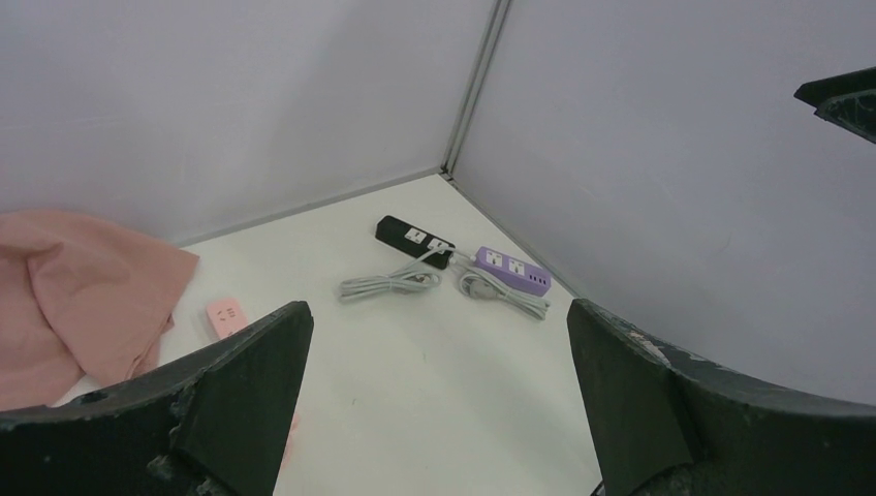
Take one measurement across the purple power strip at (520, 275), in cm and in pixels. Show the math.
True span ≈ 15.7 cm
Edges: (477, 258), (550, 287)
Span in the image = sqrt((550 - 477)^2 + (287 - 258)^2) = 79 px
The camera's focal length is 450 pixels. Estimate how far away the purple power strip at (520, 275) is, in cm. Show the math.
Distance = focal length * true span / span in the image = 450 * 15.7 / 79 = 89.4 cm
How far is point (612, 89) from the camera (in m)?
0.818
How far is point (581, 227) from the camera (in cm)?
96.4
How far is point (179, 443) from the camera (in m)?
0.074
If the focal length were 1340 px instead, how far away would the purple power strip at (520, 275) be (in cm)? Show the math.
Distance = focal length * true span / span in the image = 1340 * 15.7 / 79 = 266.3 cm
